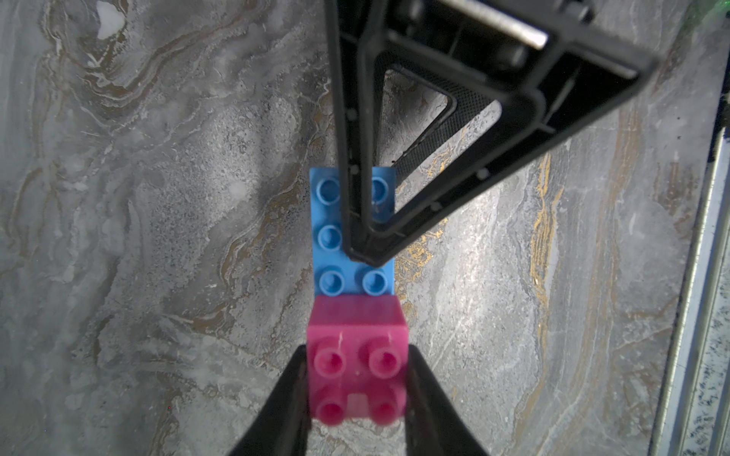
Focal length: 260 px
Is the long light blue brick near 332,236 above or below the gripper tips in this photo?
above

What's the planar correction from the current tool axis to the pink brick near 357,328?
left: 1mm; up: 26mm

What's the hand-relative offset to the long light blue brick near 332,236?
left: 10mm; up: 40mm; forward: 17mm

